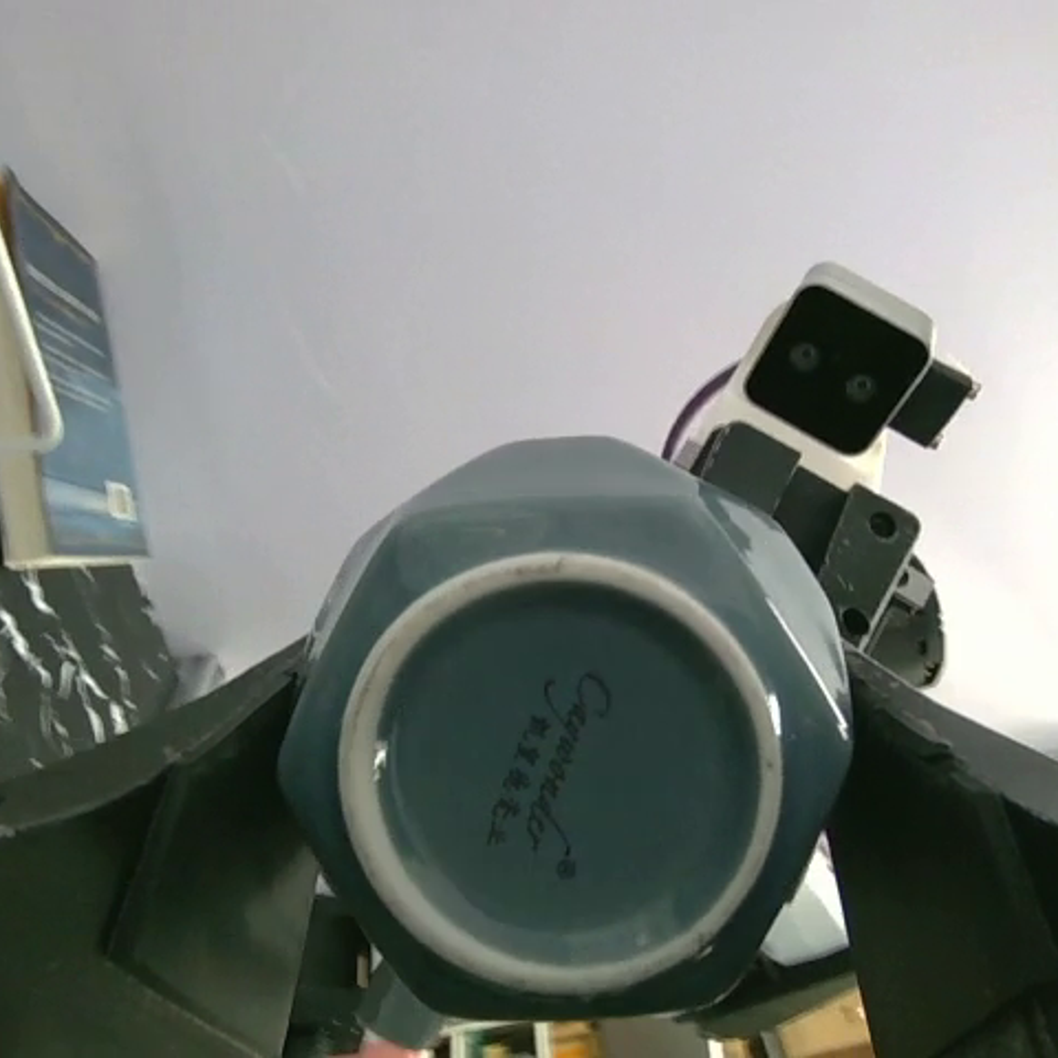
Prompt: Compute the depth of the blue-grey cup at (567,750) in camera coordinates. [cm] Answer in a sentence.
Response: The range from the camera to the blue-grey cup at (567,750) is 9.0 cm.

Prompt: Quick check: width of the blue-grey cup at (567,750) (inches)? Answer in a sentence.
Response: For the blue-grey cup at (567,750), the width is 2.5 in.

